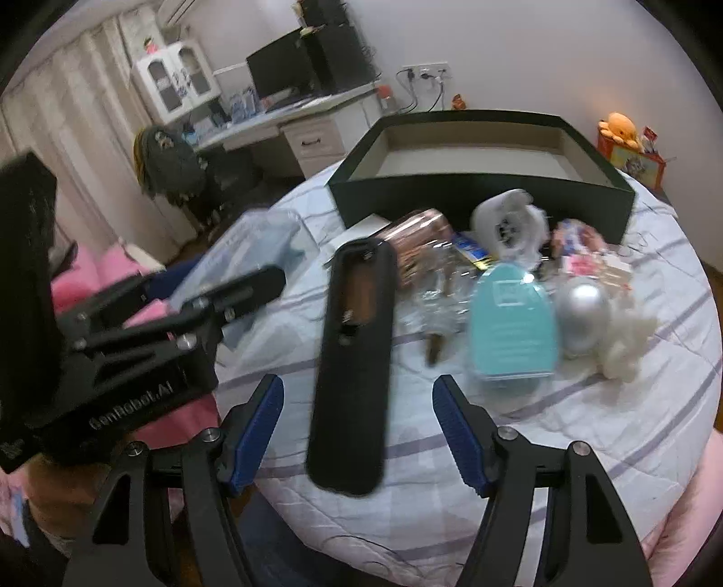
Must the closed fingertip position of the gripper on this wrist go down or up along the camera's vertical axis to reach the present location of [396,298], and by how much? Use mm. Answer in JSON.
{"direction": "up", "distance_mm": 43}

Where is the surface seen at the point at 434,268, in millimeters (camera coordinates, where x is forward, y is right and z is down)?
(175, 50, -27)

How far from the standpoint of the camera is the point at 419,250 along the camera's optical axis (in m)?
0.18

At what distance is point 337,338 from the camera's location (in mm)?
151

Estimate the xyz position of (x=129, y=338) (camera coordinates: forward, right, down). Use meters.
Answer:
(0.078, -0.085, 0.011)

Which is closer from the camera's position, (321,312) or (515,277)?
(515,277)

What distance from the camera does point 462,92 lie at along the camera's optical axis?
0.98m

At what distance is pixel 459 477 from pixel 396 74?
1.62m

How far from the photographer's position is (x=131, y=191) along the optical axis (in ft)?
5.01

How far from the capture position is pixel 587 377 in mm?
118

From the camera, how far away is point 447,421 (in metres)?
0.10

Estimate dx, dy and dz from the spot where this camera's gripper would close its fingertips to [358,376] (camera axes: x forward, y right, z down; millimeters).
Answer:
(12, 0, -2)

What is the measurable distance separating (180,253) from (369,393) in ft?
8.48

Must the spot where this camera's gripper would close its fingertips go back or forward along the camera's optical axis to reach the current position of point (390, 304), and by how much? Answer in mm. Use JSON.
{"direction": "forward", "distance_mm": 23}

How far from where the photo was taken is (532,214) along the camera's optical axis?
15.8 centimetres

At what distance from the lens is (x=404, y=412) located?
0.476 feet

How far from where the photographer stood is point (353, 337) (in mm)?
149

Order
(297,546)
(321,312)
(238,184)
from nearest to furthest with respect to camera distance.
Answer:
(297,546) → (321,312) → (238,184)

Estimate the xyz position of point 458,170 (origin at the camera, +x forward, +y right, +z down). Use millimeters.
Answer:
(291, 123, -168)

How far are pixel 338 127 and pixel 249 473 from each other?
124.4 centimetres

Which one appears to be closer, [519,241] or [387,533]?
[387,533]

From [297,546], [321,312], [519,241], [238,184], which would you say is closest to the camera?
[297,546]

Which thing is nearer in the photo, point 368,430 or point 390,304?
point 368,430

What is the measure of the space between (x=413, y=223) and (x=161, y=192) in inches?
72.93

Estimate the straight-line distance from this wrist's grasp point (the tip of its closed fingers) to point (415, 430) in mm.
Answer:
42

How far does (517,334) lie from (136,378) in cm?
16.0

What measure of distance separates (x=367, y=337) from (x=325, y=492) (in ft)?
0.29
